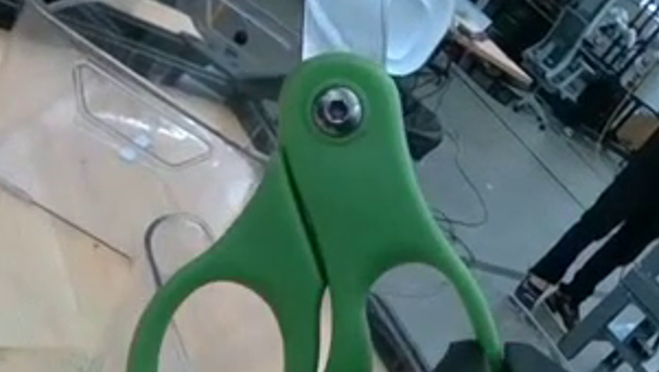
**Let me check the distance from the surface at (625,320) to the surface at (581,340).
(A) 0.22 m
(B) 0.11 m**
(A)

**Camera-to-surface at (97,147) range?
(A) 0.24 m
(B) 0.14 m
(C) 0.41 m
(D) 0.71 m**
(C)

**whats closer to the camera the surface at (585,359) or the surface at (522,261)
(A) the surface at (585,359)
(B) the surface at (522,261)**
(A)

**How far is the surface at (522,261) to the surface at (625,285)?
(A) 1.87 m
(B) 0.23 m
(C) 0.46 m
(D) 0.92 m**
(D)

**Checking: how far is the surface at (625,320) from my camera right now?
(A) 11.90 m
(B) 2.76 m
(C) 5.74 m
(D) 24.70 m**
(B)

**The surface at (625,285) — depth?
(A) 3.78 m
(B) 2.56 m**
(B)

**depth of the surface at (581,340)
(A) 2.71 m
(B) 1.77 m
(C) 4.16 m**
(A)

